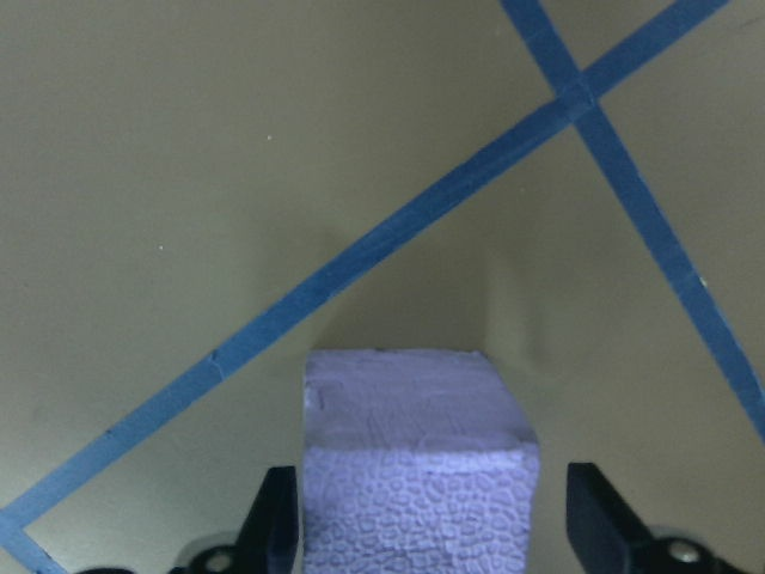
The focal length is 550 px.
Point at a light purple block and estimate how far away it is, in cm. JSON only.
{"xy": [421, 463], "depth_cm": 12.4}
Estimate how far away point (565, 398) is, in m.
0.194
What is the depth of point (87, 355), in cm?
17.8
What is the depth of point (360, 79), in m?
0.165
